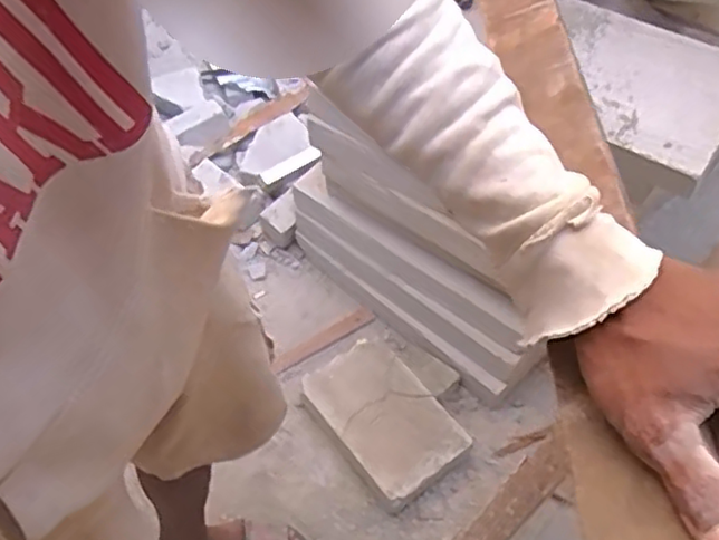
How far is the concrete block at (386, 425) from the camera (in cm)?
143.2
